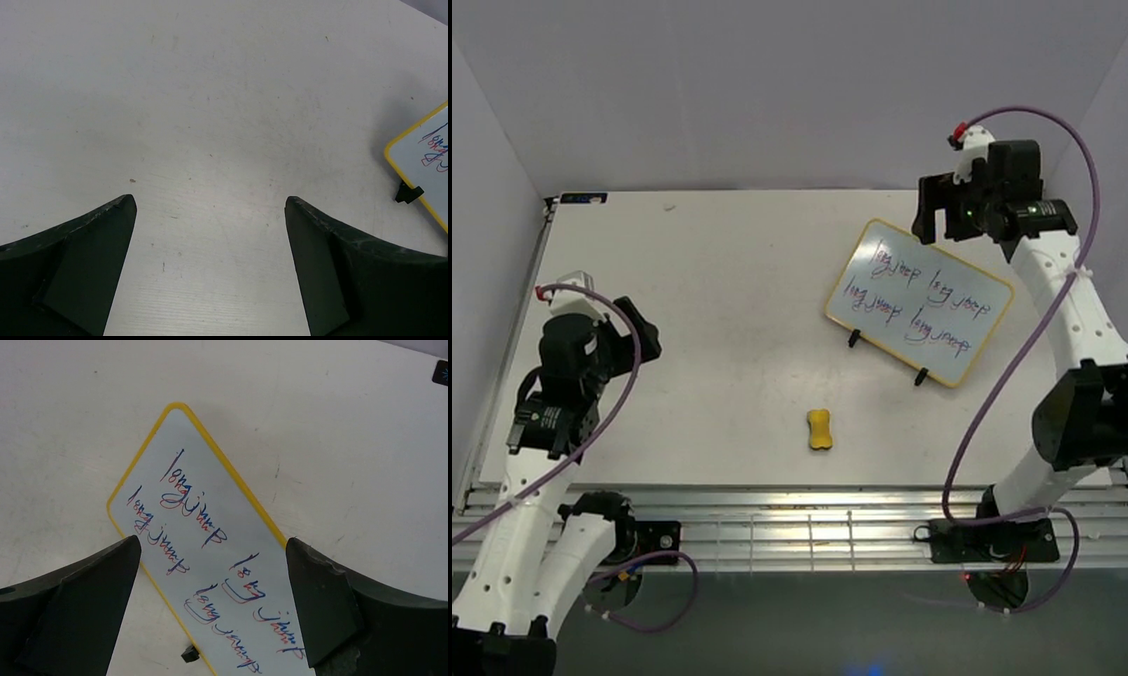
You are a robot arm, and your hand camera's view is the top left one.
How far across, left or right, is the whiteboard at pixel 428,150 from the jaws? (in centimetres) right by 33.1
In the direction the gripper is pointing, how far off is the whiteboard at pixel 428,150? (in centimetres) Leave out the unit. 21.2
